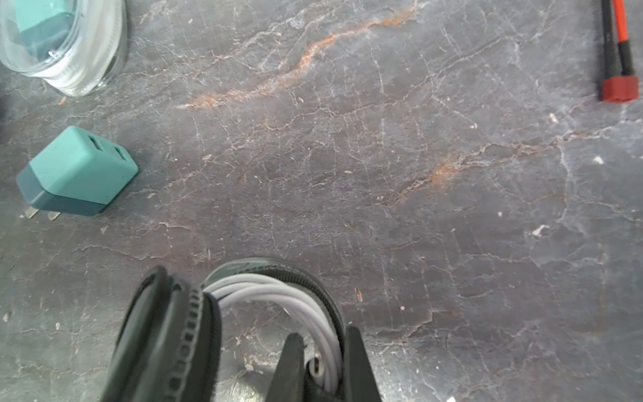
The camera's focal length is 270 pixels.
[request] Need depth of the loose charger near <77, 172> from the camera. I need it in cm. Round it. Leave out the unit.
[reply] 15
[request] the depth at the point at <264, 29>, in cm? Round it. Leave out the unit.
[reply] 19
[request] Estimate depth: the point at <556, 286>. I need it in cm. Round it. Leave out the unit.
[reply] 14
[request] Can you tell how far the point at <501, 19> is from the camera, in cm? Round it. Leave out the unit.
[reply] 17
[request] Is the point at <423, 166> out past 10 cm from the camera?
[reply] Yes
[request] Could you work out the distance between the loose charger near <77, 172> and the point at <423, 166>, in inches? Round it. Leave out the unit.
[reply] 8
